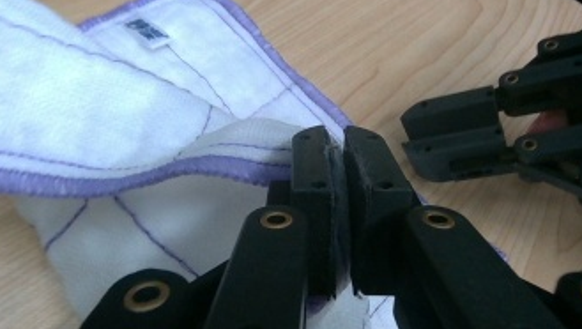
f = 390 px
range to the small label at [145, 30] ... 190 millimeters
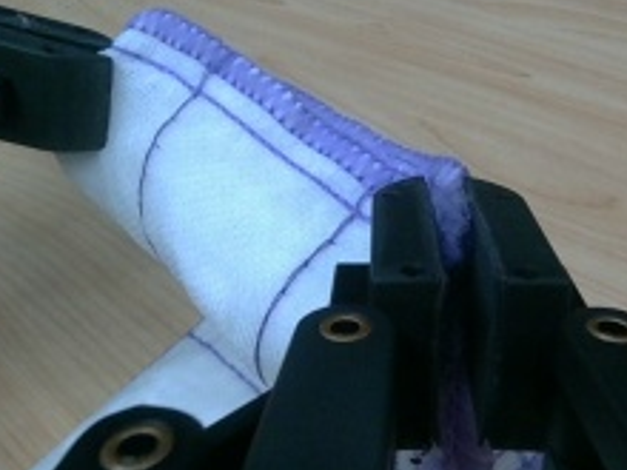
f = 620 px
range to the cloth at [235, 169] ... 114 millimeters
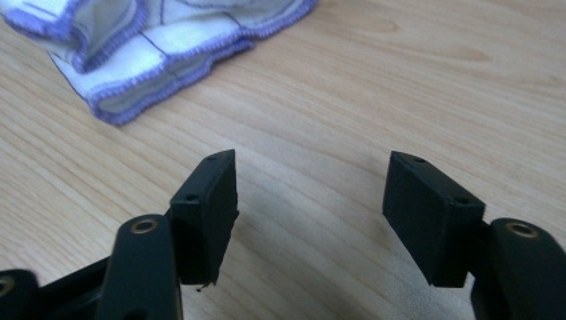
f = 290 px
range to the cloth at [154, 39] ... 150 millimeters
